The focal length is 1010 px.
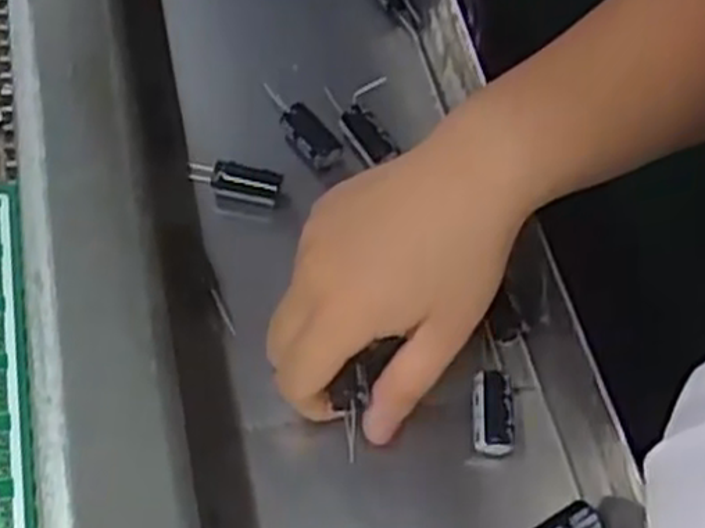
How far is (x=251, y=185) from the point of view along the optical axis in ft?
1.482

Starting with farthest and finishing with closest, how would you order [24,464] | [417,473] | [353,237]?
[417,473], [353,237], [24,464]

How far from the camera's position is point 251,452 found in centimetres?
40.5

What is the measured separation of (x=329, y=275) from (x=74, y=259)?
9.3cm

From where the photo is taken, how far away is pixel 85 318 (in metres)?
0.353

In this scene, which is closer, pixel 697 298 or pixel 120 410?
pixel 120 410

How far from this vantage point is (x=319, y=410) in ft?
1.286

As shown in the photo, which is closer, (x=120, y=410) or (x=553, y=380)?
(x=120, y=410)

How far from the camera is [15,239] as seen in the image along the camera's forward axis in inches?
14.71

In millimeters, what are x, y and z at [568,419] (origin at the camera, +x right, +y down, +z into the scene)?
(86, 62, 416)

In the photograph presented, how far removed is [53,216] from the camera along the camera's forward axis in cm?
37.1

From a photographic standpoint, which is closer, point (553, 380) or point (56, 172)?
point (56, 172)

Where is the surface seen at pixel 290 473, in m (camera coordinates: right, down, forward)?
(-0.025, 0.084, 0.409)

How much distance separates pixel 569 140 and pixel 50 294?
0.667 feet

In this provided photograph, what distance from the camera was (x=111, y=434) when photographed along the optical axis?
0.332 meters

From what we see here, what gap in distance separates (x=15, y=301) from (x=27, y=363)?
0.087ft

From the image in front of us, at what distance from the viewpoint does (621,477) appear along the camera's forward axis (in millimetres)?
381

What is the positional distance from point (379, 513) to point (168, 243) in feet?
0.464

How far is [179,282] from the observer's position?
420mm

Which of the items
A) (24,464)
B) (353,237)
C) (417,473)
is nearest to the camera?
(24,464)

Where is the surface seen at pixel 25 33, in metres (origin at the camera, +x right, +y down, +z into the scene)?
(-0.138, -0.097, 0.418)

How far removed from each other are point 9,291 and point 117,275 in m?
0.040

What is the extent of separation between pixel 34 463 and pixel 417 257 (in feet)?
0.503
